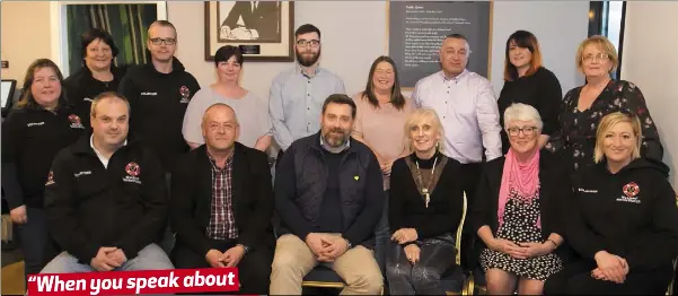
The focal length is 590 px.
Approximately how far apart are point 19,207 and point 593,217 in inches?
127

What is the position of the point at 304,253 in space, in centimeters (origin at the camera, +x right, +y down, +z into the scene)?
(-19, 56, 316)

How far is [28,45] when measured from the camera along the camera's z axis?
6.00 m

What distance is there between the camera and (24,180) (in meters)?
3.48

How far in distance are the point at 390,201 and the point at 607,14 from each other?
2.73m

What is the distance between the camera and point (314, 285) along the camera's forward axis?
3145 mm

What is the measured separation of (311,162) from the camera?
11.0ft

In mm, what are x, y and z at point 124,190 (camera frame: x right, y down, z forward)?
(-1160, 229, 3195)

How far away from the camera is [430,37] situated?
4809 millimetres

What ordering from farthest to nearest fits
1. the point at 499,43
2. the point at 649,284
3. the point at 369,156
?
the point at 499,43 → the point at 369,156 → the point at 649,284

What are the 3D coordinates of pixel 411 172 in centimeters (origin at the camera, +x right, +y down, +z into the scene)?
(40, 14, 330)

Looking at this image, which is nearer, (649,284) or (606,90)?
(649,284)

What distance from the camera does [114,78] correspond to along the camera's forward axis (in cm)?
401

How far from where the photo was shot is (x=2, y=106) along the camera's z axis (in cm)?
566

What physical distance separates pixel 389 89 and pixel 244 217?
127 cm

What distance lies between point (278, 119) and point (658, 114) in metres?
2.55

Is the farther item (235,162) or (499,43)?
(499,43)

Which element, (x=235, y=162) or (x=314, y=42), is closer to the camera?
(x=235, y=162)

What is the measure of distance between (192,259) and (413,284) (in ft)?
3.87

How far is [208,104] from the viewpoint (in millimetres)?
3721

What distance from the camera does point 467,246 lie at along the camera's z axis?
3.38 metres

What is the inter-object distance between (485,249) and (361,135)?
1092mm

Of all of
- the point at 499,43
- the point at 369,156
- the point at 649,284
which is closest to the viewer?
the point at 649,284
